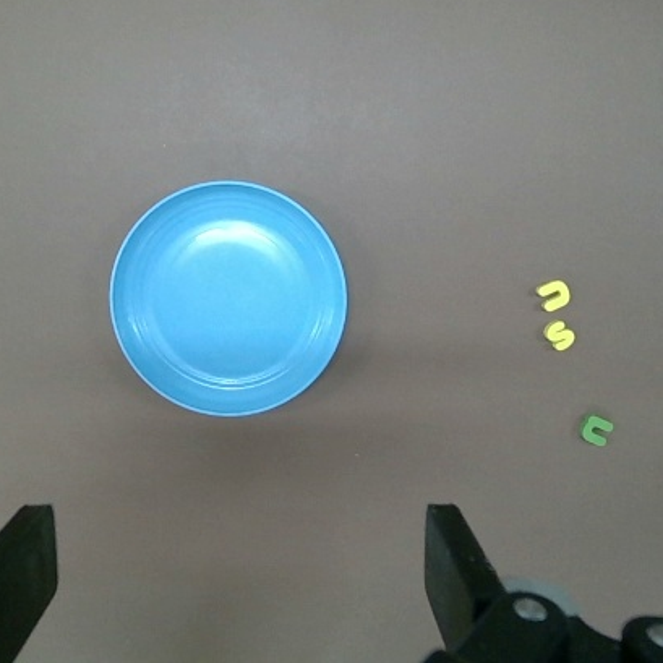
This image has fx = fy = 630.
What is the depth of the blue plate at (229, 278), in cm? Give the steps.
Actual size ≈ 19.6 cm
Edges: (111, 299), (346, 299)
Size in pixels = 346 − 111 = 235 px
Distance from the camera = focal length × actual size / size in pixels = 630 × 19.6 / 235 = 52.5 cm
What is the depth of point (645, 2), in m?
0.52
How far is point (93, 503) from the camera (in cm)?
56.8
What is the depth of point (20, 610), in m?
0.13
